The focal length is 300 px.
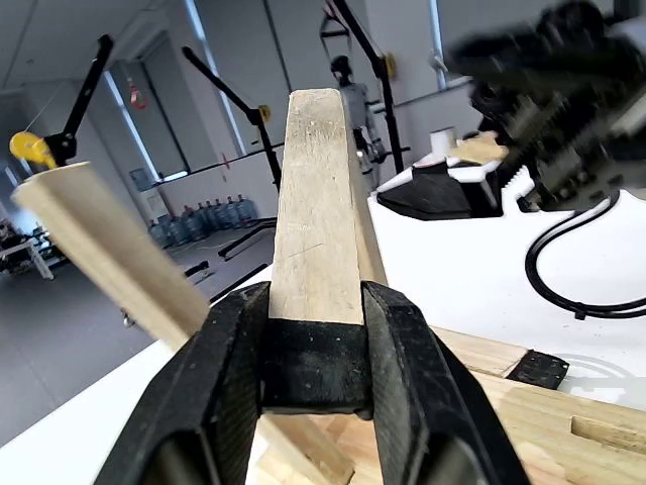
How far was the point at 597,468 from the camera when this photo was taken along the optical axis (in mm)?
159

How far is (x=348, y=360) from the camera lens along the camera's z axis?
3.19 inches

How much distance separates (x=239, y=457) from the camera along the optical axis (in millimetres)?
63

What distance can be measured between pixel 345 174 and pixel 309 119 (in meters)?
0.043

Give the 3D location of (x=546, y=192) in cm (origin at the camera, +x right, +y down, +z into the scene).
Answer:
(10.9, -3.5, 15.0)

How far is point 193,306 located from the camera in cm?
13.3

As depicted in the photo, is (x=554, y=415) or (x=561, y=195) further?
(x=554, y=415)

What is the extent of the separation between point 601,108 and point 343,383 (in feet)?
0.512

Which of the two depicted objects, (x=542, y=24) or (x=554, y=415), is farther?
(x=554, y=415)

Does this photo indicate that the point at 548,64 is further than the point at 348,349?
Yes

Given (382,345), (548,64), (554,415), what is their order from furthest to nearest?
(554,415) → (548,64) → (382,345)

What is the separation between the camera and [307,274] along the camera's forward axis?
0.097 m

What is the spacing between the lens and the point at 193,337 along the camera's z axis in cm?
6.8

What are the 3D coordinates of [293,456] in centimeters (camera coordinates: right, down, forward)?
(-1.7, 10.7, 17.1)

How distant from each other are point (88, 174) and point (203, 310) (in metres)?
0.067

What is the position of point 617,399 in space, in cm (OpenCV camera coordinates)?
(20.4, 9.4, 20.9)

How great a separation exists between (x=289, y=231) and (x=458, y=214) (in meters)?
0.113

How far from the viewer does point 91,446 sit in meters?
0.315

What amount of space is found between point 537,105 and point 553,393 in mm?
179

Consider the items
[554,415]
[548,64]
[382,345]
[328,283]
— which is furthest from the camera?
[554,415]

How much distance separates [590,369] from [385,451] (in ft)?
0.853

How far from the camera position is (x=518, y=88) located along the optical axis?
5.42 inches

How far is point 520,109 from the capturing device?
0.512ft
